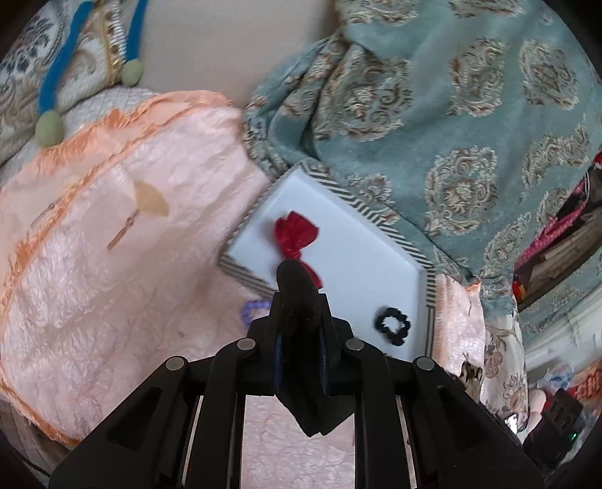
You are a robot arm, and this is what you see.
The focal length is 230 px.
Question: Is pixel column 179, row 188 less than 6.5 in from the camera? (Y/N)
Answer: N

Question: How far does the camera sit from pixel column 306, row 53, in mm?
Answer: 302 mm

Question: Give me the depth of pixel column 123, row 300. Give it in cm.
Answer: 15.5 cm

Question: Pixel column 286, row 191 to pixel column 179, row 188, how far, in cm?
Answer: 16.5 cm

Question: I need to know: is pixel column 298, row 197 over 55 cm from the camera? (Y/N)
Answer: N

